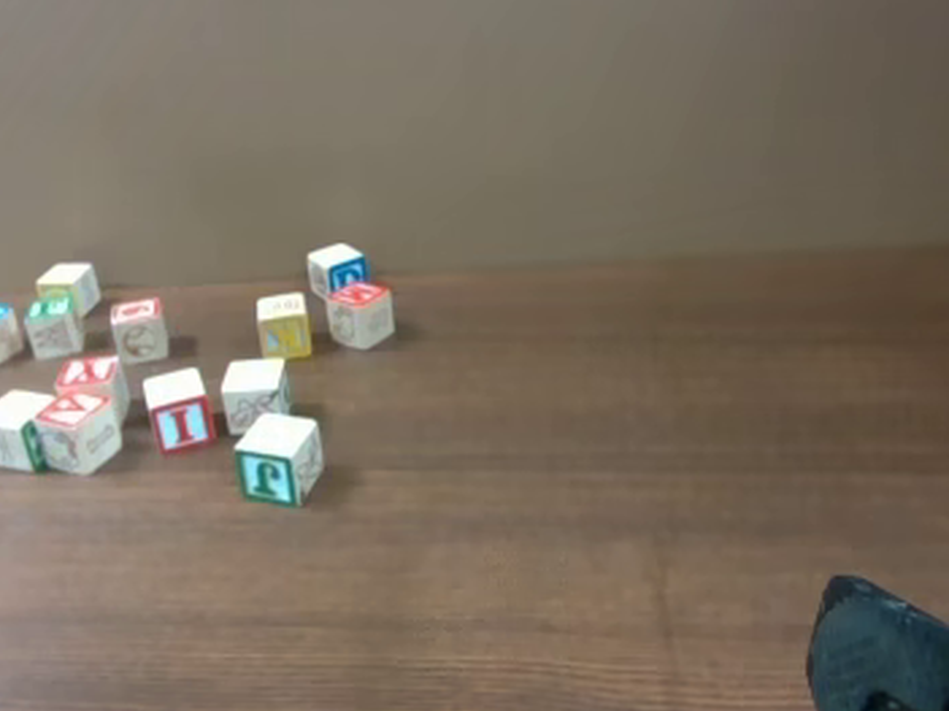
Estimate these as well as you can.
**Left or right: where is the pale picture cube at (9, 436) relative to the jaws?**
left

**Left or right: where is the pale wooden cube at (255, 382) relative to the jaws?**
left

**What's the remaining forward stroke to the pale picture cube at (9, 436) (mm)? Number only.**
298

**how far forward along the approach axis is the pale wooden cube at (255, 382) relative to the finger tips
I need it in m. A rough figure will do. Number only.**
0.32

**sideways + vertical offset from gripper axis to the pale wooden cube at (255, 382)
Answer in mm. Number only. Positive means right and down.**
[-72, 160]

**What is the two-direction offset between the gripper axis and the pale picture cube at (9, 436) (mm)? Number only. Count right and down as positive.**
[-194, 177]

